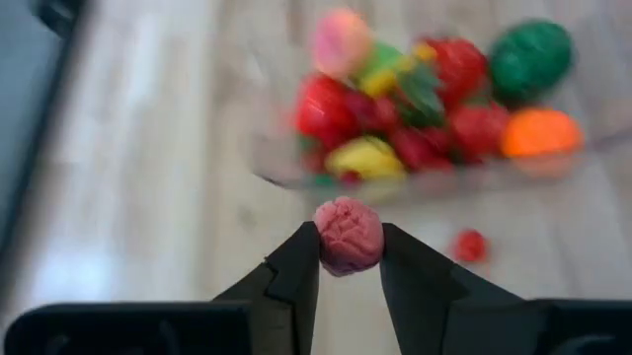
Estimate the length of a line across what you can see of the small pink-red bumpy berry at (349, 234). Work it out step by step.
True size ≈ 2.4 cm
Edges: (343, 197), (356, 272)
Size in the image = √((356 − 343)² + (272 − 197)²) = 76 px
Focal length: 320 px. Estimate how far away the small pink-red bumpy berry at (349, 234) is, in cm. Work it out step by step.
Distance from the camera = focal length × true size / size in the image = 320 × 2.4 / 76 = 10.1 cm
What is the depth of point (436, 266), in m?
0.073
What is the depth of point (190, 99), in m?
0.367
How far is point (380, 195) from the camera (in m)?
0.280
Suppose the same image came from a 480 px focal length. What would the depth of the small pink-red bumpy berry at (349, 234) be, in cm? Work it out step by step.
Distance from the camera = focal length × true size / size in the image = 480 × 2.4 / 76 = 15.2 cm
